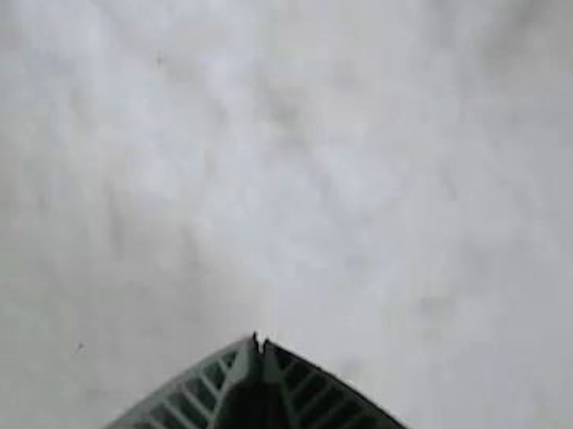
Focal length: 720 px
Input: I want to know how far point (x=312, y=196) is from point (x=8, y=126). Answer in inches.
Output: 2.7 in
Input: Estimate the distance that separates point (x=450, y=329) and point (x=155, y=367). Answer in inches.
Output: 2.5 in
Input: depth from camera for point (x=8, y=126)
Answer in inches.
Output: 6.3 in
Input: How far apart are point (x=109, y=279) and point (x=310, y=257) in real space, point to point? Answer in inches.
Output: 1.8 in
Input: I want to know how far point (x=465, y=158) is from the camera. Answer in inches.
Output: 5.6 in
